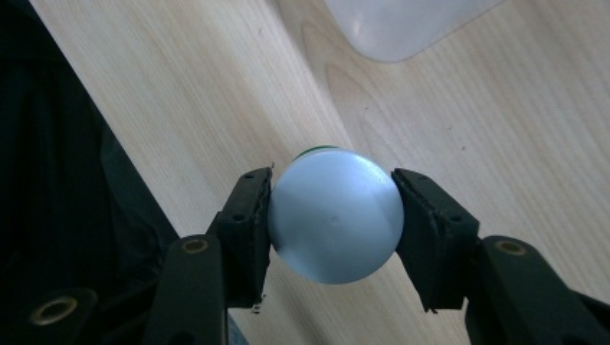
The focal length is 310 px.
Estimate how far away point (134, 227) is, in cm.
27.7
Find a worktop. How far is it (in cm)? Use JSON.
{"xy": [504, 108], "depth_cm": 18.1}
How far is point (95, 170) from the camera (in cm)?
27.0
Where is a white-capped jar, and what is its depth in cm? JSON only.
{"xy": [334, 216], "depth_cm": 8.6}
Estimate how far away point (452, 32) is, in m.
0.18
